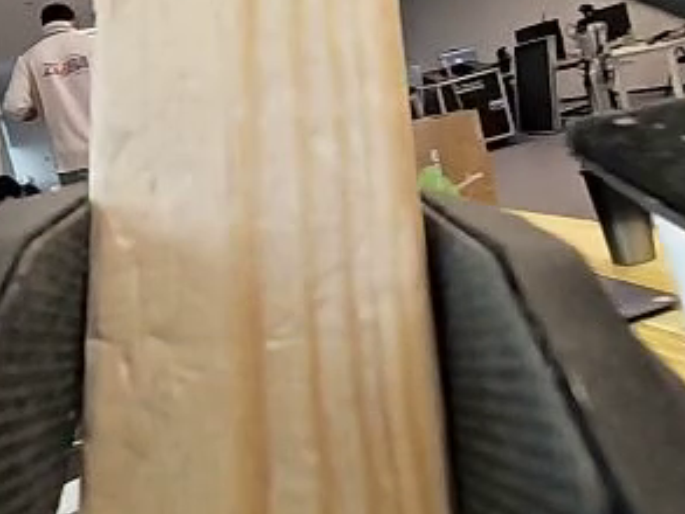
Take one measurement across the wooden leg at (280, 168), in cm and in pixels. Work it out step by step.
True span ≈ 3.7 cm
Opposite edges: (92, 168), (414, 168)
Apparent span = 414 − 92 = 322 px
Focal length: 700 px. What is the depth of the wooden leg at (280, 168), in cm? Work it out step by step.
Distance = focal length × true span / apparent span = 700 × 3.7 / 322 = 8.0 cm
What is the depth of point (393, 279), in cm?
7.5
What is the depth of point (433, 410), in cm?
7.3
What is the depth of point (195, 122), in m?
0.081
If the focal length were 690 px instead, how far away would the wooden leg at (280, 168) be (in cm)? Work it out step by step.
Distance = focal length × true span / apparent span = 690 × 3.7 / 322 = 7.9 cm
